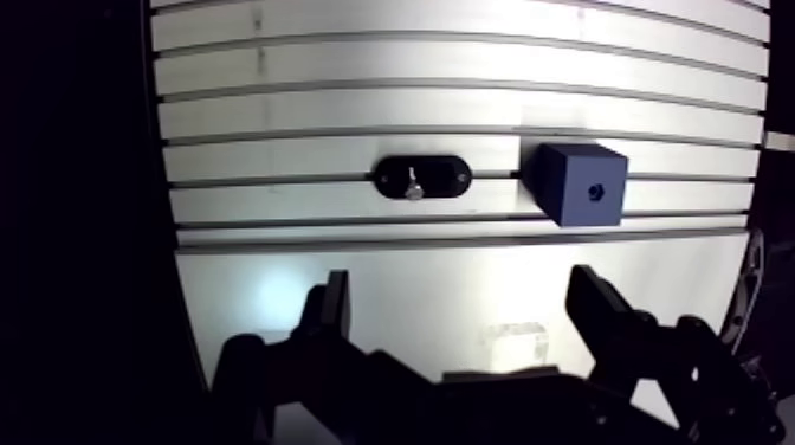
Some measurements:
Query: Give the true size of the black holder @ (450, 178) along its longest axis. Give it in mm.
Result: about 111 mm
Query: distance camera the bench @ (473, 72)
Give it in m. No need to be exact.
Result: about 0.45 m
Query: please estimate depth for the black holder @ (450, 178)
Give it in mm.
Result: about 473 mm
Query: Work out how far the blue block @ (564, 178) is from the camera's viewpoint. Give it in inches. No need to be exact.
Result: about 17 in
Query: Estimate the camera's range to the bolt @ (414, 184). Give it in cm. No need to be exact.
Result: about 45 cm
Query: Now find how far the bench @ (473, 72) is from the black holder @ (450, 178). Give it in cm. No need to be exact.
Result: about 11 cm
